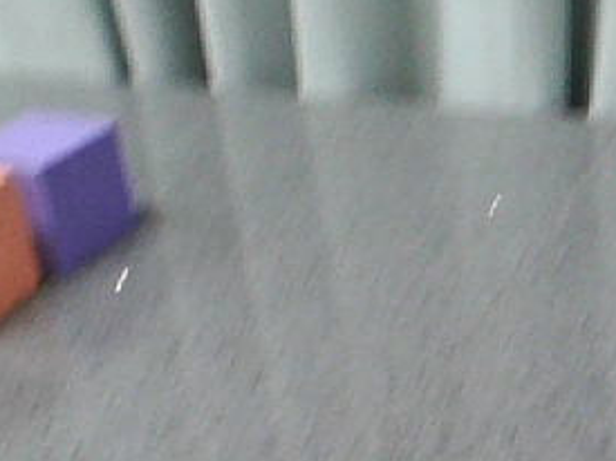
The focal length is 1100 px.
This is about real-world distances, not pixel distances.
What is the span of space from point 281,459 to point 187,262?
18.3cm

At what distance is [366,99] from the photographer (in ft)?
2.510

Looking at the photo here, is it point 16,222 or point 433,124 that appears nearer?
point 16,222

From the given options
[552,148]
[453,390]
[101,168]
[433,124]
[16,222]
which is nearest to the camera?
[453,390]

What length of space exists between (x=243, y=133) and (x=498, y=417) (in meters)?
0.364

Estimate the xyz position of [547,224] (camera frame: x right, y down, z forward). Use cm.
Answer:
(12.4, -0.3, 56.2)

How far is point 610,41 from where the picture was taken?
665mm

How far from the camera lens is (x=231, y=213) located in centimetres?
62.4

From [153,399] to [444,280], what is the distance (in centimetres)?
14.9

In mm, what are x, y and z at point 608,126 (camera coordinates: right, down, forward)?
(182, -64, 664)

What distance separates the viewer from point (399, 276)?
1.755 feet

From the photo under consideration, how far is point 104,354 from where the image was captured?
50.6cm

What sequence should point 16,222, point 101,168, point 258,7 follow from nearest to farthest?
point 16,222 < point 101,168 < point 258,7

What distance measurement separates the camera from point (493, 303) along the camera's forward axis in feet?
1.635

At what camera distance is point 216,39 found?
82.2 cm

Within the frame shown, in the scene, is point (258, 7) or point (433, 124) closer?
point (433, 124)

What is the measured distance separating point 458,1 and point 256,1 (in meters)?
0.167

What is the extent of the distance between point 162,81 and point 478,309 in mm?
439

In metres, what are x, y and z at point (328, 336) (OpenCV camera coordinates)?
(0.009, 0.048, 0.492)

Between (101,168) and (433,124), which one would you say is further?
(433,124)

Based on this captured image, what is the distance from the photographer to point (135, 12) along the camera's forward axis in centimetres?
84.4

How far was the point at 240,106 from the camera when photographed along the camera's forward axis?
0.781 meters

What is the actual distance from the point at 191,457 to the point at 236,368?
62 mm
